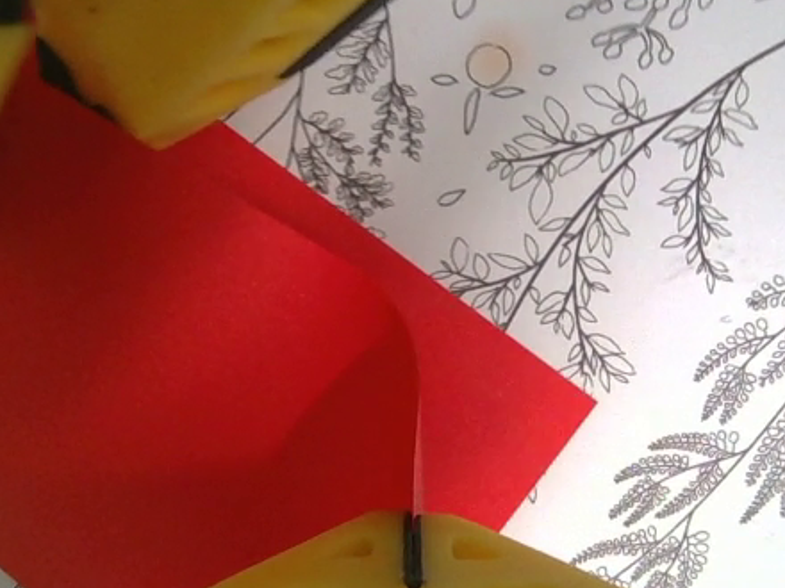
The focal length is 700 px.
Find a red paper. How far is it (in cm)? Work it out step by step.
Pixel: (152, 369)
Opposite edges: (18, 579), (312, 195)
Size in pixels = sqrt((312 - 18)^2 + (579 - 195)^2) = 484 px
Real size: about 9.8 cm
Depth = focal length * real size / size in pixels = 700 * 9.8 / 484 = 14.2 cm
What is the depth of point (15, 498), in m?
0.139
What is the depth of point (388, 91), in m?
0.141
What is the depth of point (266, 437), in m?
0.137
